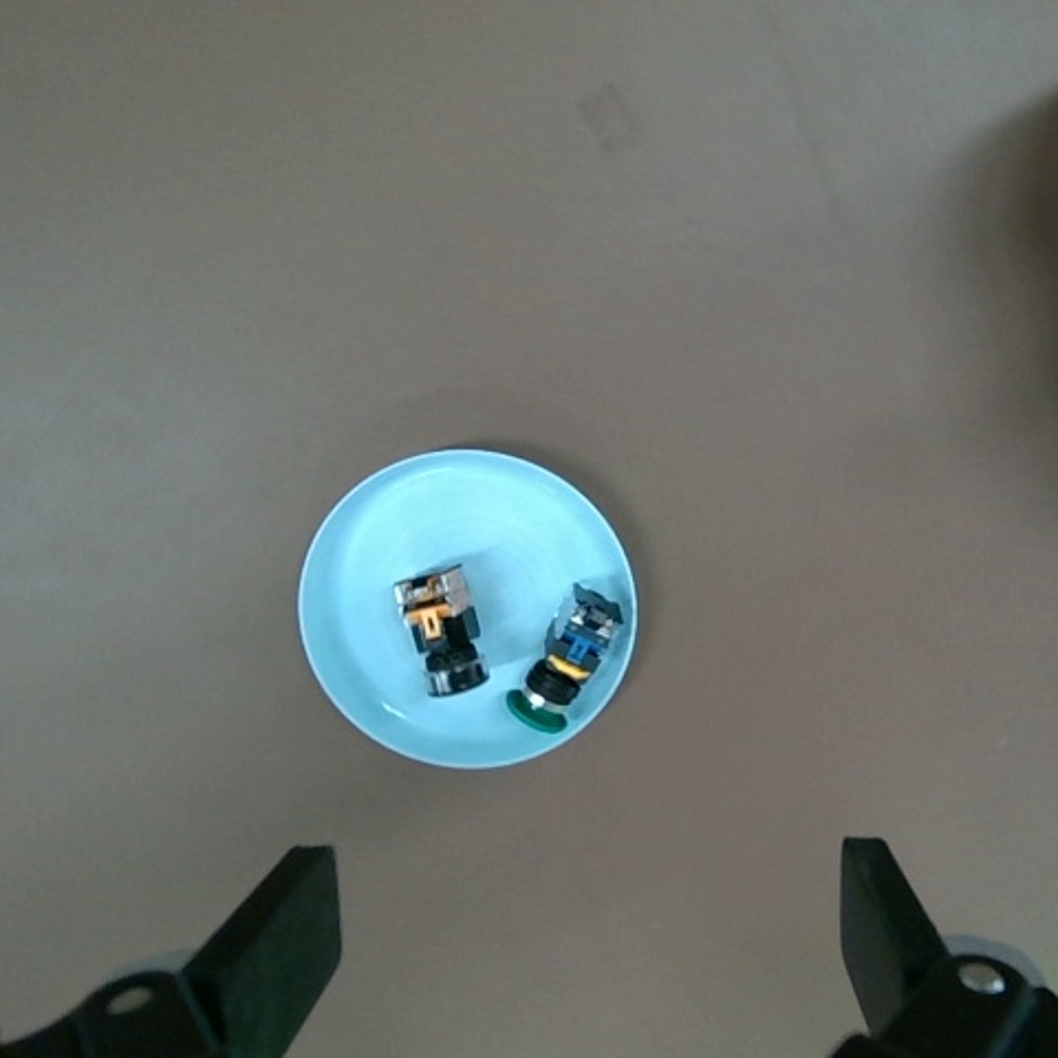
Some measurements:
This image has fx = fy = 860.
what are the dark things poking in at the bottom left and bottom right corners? the gripper's fingers
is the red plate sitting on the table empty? the plate is actually light blue, and it isn't empty since it has two small parts on it.
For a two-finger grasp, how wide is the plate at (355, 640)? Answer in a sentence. I'd say 18.7cm.
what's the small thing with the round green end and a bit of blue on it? a push button switch
